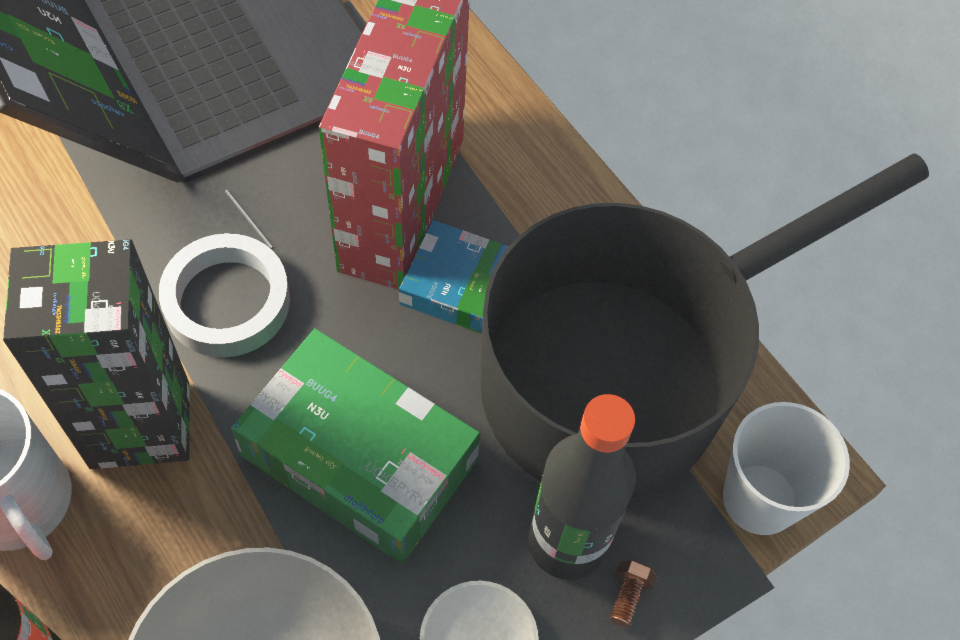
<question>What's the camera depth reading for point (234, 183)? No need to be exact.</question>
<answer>1.05 metres</answer>
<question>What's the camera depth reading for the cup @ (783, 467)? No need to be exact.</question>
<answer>0.93 metres</answer>
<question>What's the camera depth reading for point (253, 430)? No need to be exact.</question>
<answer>0.88 metres</answer>
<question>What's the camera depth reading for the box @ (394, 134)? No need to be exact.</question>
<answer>0.84 metres</answer>
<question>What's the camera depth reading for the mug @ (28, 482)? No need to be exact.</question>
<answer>0.83 metres</answer>
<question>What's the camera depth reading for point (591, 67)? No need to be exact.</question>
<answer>2.25 metres</answer>
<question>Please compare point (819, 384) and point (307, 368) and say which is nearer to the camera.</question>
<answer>point (307, 368)</answer>
